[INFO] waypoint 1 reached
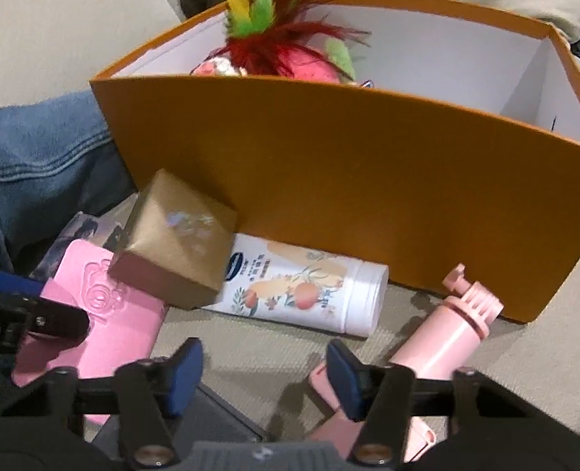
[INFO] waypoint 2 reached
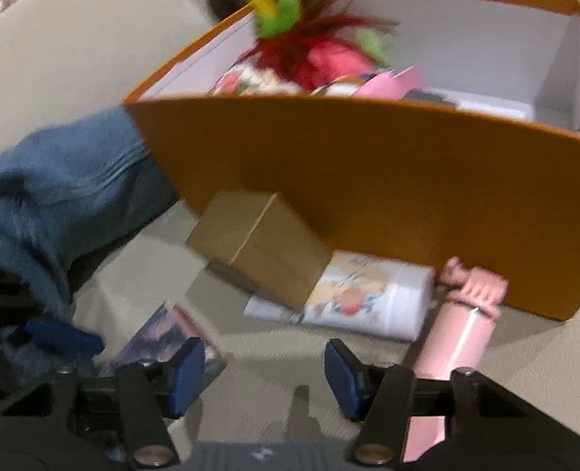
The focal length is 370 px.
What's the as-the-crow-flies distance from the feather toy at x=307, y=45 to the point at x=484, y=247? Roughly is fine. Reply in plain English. Straight-line distance, the feather toy at x=307, y=45 to the point at x=484, y=247: 23 centimetres.
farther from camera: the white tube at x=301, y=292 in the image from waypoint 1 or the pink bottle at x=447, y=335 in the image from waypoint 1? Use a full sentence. Of the white tube at x=301, y=292 in the image from waypoint 1 and the pink bottle at x=447, y=335 in the image from waypoint 1, the more distant from the viewpoint is the white tube.
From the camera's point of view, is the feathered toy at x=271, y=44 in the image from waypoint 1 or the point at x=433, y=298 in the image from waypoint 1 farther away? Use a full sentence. Of the point at x=433, y=298 in the image from waypoint 1 and the feathered toy at x=271, y=44 in the image from waypoint 1, the camera is farther from the feathered toy at x=271, y=44 in the image from waypoint 1.
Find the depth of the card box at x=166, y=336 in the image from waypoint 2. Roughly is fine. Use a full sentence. The card box at x=166, y=336 in the image from waypoint 2 sits 22 centimetres from the camera.
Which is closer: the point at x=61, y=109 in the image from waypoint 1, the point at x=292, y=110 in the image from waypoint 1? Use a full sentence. Of the point at x=61, y=109 in the image from waypoint 1 and the point at x=292, y=110 in the image from waypoint 1, the camera is closer to the point at x=292, y=110 in the image from waypoint 1.
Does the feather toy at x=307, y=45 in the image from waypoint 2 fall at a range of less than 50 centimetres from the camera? Yes.
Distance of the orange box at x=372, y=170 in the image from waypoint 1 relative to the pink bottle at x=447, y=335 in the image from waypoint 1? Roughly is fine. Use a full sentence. The pink bottle at x=447, y=335 in the image from waypoint 1 and the orange box at x=372, y=170 in the image from waypoint 1 sit about 8 centimetres from each other.
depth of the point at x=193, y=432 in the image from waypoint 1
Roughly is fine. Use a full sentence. The scene depth at the point at x=193, y=432 in the image from waypoint 1 is 18 centimetres.
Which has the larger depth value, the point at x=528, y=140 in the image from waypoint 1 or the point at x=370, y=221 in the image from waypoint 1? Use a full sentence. From the camera's viewpoint, the farther of the point at x=528, y=140 in the image from waypoint 1 and the point at x=370, y=221 in the image from waypoint 1 is the point at x=370, y=221 in the image from waypoint 1.
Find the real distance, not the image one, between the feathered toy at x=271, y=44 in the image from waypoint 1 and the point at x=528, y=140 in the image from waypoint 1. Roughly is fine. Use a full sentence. The segment joining the feathered toy at x=271, y=44 in the image from waypoint 1 and the point at x=528, y=140 in the image from waypoint 1 has a length of 25 centimetres.
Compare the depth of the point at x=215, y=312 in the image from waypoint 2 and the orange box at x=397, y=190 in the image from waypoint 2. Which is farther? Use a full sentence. Given the point at x=215, y=312 in the image from waypoint 2 and the orange box at x=397, y=190 in the image from waypoint 2, the farther one from the lens is the point at x=215, y=312 in the image from waypoint 2.
